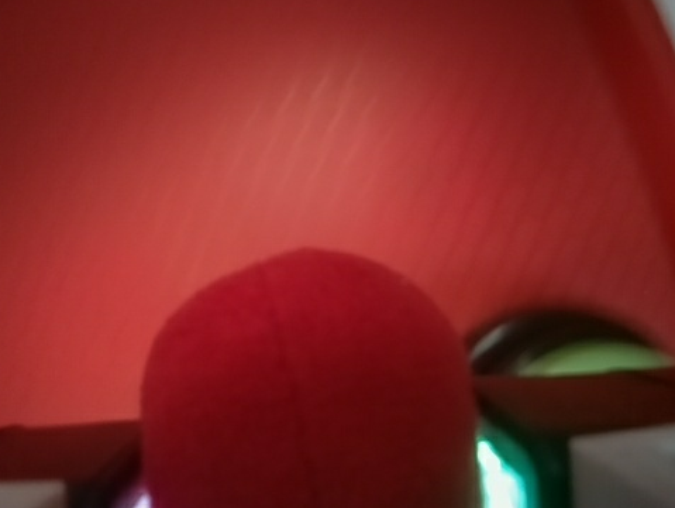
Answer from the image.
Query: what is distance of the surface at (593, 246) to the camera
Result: It's 15.6cm away.
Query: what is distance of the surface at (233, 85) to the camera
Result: It's 15.4cm away.
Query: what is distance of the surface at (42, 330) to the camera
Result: It's 15.6cm away.
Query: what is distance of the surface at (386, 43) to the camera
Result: It's 15.4cm away.
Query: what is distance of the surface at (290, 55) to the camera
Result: It's 15.4cm away.
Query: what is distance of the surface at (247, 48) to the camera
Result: It's 15.3cm away.
